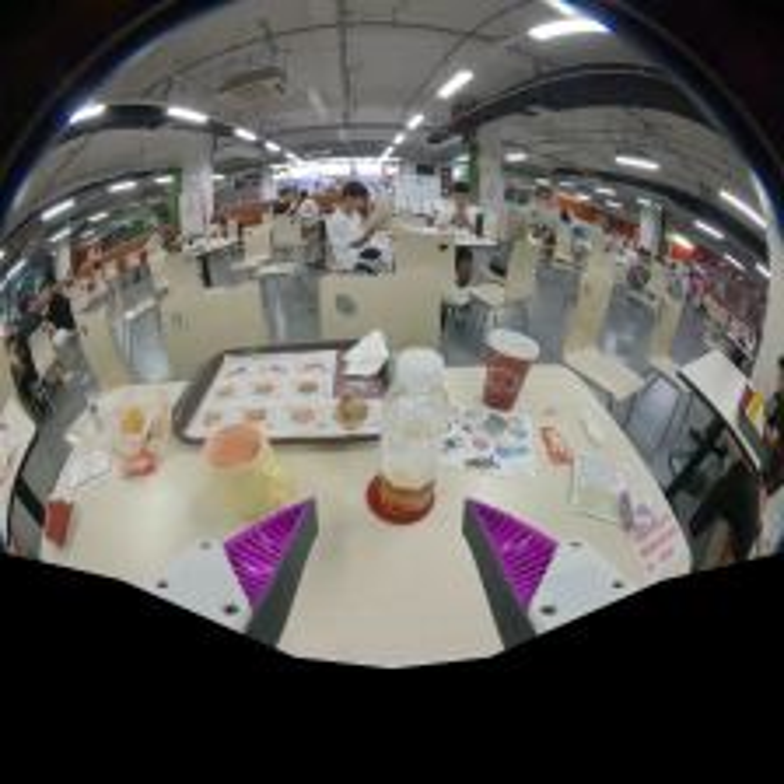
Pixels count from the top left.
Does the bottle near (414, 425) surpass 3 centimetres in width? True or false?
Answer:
True.
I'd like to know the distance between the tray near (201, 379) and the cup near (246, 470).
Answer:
~35.2 centimetres.
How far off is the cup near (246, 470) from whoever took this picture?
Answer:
~30.4 centimetres.
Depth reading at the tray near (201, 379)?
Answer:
~54.3 centimetres.
